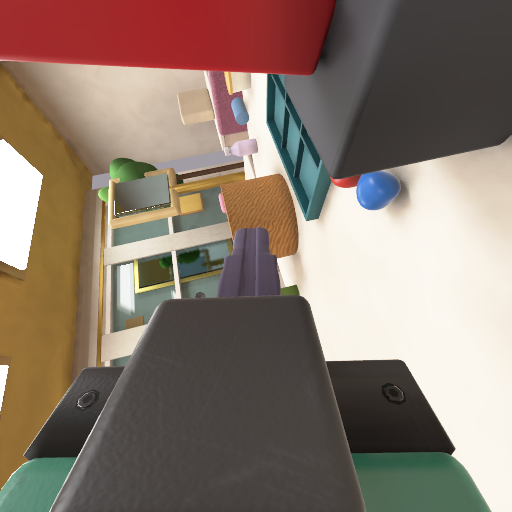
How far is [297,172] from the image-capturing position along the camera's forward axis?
54.0 centimetres

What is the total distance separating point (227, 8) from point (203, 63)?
0.023 m

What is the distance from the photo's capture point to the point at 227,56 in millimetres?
118

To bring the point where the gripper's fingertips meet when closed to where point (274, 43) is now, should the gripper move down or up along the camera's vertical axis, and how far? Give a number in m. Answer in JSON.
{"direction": "up", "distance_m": 0.089}

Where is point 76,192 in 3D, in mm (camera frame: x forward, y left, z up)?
(4215, 3027, 1071)

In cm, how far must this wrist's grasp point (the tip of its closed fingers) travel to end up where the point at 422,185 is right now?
18.1

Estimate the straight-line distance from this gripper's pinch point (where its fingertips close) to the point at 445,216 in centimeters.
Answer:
17.7

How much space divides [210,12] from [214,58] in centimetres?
1.6

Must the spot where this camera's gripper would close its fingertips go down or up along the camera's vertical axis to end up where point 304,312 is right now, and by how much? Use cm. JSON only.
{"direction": "down", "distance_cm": 2.2}

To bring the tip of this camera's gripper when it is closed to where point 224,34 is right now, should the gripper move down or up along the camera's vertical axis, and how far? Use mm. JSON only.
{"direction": "up", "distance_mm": 87}

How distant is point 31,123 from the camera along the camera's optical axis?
350.7 cm

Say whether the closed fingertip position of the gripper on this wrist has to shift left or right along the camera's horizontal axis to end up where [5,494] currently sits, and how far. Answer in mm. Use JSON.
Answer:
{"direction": "left", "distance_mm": 39}

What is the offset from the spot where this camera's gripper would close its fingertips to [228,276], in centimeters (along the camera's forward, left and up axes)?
(-5.4, 1.0, -2.1)

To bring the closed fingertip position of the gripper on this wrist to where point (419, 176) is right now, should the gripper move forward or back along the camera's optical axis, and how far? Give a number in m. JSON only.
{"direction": "forward", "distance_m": 0.068}

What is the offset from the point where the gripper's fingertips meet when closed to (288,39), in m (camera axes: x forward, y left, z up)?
(-0.050, -0.018, 0.091)

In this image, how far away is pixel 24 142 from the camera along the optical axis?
328.8 centimetres

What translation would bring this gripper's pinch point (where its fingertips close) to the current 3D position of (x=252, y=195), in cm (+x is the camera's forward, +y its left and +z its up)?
(50.8, 0.7, 15.2)

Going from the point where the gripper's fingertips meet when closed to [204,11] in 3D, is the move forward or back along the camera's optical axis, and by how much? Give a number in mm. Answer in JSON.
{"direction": "back", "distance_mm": 66}

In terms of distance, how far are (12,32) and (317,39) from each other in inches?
4.96

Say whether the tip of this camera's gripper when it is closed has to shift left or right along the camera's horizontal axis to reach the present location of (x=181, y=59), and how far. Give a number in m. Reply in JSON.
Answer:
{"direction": "left", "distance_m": 0.032}
